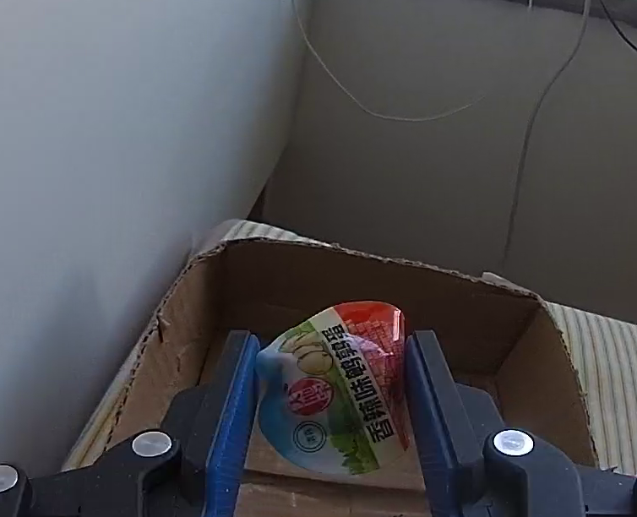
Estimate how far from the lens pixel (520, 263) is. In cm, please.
68.3
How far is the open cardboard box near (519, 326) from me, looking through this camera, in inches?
9.5
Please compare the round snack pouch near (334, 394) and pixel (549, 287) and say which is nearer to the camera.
round snack pouch near (334, 394)
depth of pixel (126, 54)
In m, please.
0.197
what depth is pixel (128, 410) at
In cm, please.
16.0
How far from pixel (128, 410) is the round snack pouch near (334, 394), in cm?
8.7
